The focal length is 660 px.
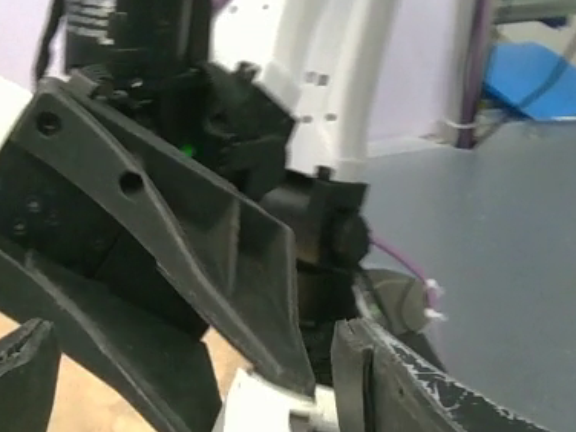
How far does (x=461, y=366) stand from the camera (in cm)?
52.4

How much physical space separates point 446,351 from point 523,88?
0.528 metres

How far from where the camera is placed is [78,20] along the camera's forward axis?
11.01 inches

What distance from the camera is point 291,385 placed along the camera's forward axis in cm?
17.8

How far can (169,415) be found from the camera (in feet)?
0.619

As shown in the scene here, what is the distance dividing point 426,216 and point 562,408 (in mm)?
264

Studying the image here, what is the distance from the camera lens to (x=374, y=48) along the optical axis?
1.516 ft

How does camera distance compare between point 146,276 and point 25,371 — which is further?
point 146,276

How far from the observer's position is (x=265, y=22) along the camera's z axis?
1.204 feet

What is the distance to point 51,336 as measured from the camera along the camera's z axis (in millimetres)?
136

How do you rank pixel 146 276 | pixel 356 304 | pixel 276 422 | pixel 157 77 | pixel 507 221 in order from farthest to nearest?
1. pixel 507 221
2. pixel 356 304
3. pixel 157 77
4. pixel 146 276
5. pixel 276 422

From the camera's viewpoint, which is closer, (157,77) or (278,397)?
(278,397)

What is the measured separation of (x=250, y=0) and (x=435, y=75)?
1.571 feet

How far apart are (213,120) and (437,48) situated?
51.6 cm

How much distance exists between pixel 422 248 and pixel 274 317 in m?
0.476

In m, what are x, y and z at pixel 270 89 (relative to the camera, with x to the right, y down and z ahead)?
(-0.011, -0.070, 0.367)

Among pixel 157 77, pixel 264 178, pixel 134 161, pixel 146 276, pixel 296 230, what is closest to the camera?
pixel 134 161

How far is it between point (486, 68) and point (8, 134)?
2.232 ft

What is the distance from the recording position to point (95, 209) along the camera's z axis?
221 mm

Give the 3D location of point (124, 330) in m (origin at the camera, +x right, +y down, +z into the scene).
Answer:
(-0.054, 0.038, 0.213)

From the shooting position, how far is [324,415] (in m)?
0.185

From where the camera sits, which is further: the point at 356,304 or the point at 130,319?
the point at 356,304

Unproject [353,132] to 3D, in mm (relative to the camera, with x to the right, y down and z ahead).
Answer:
(45, -59, 474)
